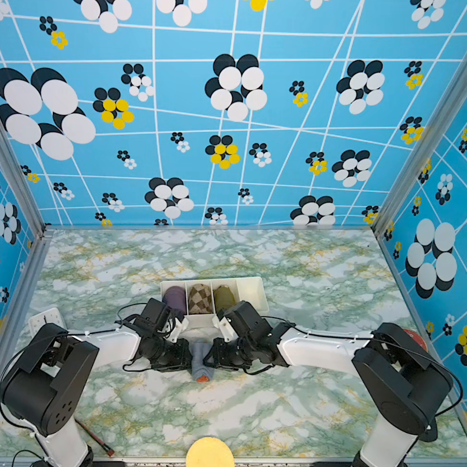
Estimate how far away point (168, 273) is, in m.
1.104
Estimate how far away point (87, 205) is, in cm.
119.0
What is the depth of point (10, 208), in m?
1.090
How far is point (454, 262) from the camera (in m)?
0.917
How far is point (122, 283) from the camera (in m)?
1.084
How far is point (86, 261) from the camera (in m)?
1.136
